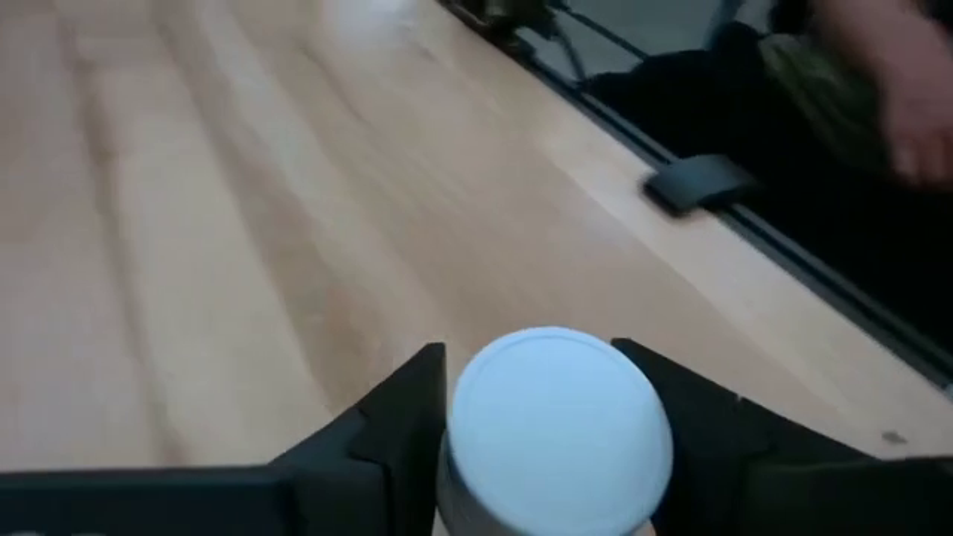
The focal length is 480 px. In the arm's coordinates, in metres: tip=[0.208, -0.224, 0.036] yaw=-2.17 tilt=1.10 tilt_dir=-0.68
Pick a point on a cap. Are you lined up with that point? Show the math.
Cap: at (560, 432)
Where the gripper would land if it went straight down: (488, 455)
Error right in the picture ≈ -0.001 m
Error up in the picture ≈ -0.029 m, ignoring height (the point only appears above the landing spot because of the viewpoint)
Picture right, in the arm's axes = (cos(yaw), sin(yaw)) = (cos(-2.17), sin(-2.17)) = (-0.564, -0.826)
Picture up, in the arm's axes = (-sin(yaw), cos(yaw)) = (0.826, -0.564)
Move = error right · picture right + error up · picture up = -0.001 · (-0.564, -0.826) + (-0.029) · (0.826, -0.564) = (-0.023, 0.017) m
Target = tip + move = (0.208, -0.224) + (-0.023, 0.017) = (0.185, -0.207) m
Length of the move = √((-0.023)² + 0.017²) = 0.029 m
Lined up (within 0.02 m)? 0.029 ≥ 0.02, so no
